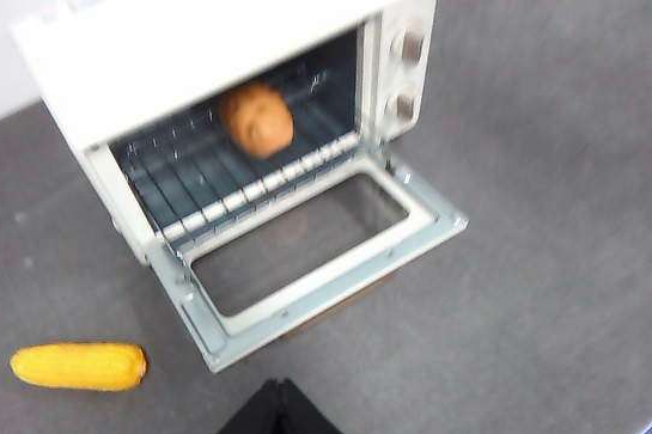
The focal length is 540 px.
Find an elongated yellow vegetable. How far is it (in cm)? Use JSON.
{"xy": [66, 365], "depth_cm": 51.7}
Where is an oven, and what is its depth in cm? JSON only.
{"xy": [254, 244], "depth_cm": 61.0}
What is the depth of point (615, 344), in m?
0.508
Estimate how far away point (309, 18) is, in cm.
47.4
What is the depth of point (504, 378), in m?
0.504
